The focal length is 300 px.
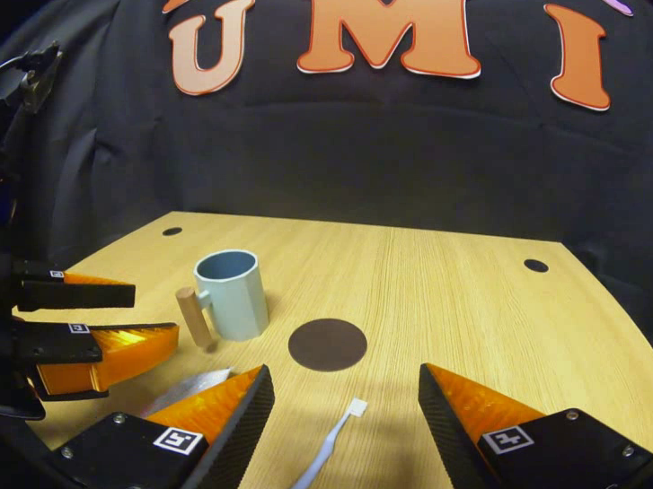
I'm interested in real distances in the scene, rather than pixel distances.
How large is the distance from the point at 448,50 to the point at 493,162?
273mm

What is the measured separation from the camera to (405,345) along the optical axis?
11.85 inches

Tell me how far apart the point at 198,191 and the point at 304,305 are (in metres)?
0.611

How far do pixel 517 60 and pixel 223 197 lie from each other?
82.3 centimetres

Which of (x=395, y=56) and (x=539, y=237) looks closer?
(x=395, y=56)

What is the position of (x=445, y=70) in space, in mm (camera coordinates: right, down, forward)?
(217, -373, 410)

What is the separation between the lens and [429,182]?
56.6 centimetres

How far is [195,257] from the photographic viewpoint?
1.764ft

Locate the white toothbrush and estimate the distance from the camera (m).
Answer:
(319, 460), 0.168 m

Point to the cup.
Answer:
(231, 292)

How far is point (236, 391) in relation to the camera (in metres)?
0.116

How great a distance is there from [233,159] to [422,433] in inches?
29.26

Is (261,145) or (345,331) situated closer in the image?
(345,331)

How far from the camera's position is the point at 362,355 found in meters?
0.290

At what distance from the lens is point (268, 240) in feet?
1.997

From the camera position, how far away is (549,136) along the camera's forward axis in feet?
1.314

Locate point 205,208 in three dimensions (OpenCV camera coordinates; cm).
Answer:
(-37.6, -12.6, 83.0)

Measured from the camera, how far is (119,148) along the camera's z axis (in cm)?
65.4

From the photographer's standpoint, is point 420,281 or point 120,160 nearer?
point 420,281

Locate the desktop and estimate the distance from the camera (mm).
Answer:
[467, 310], 347 mm
